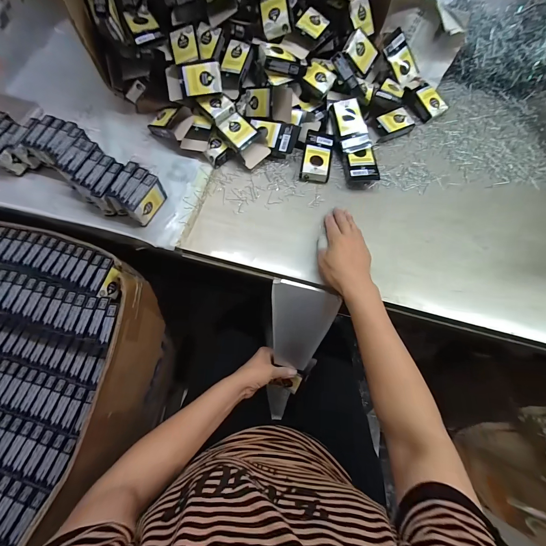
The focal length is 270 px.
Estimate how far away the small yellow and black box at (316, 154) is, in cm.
52.3
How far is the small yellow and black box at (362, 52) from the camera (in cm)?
55.2
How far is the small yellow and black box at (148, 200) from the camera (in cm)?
46.2
